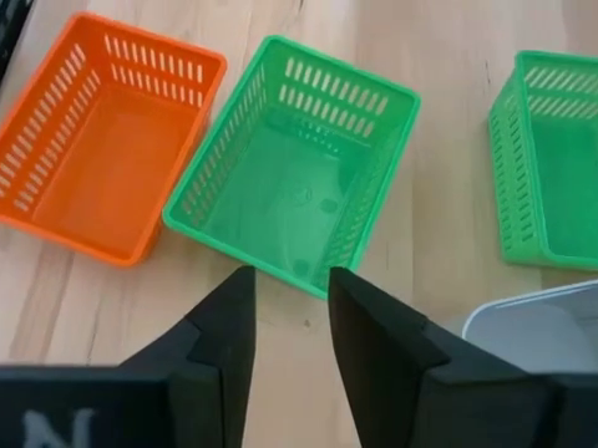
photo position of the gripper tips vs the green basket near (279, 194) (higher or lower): lower
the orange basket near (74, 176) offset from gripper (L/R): left: 6 inches
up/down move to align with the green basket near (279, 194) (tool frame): down: 1 inch
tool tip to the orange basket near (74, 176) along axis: 8 inches
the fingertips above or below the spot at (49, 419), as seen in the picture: above
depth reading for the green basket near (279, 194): 12 inches
